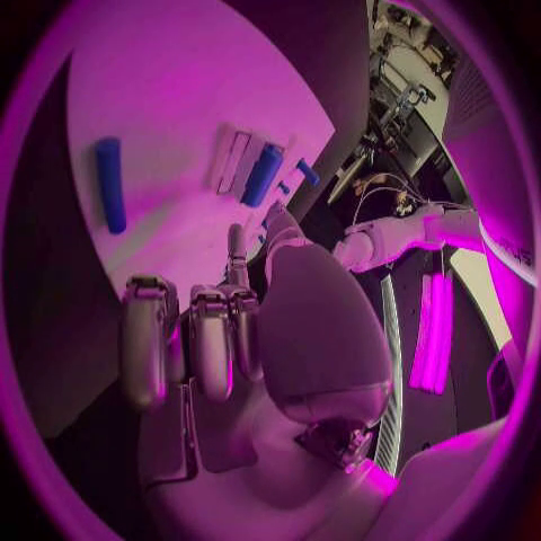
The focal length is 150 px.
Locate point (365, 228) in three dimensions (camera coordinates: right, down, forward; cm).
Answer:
(28.8, -9.8, 37.8)

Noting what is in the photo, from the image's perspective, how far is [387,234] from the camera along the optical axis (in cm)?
34.6

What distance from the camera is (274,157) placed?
0.431 ft

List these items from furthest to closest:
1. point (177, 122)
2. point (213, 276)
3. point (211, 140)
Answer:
point (213, 276) → point (211, 140) → point (177, 122)

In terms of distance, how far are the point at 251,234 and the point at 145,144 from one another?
0.273 m

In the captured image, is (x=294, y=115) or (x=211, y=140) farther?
(x=294, y=115)

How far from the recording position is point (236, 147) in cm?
10.9

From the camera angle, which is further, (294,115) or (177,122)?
(294,115)

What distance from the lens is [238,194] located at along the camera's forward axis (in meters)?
0.158

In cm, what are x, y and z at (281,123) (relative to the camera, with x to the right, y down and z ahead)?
(1.7, -13.4, 14.1)

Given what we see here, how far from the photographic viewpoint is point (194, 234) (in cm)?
17.0

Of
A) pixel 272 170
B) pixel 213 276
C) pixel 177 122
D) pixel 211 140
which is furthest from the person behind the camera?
pixel 213 276

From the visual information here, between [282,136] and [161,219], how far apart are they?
0.157m

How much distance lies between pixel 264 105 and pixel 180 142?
80mm

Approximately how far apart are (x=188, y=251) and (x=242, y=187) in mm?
98

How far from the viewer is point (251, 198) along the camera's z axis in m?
0.162

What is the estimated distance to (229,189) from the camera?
0.481 ft

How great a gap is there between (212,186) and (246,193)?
0.127 feet

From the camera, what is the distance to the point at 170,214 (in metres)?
0.120

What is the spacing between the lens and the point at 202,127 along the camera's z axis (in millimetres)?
86

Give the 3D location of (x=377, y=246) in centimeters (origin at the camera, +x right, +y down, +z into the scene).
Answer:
(31.0, -5.4, 35.5)

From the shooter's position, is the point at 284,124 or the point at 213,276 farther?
the point at 213,276
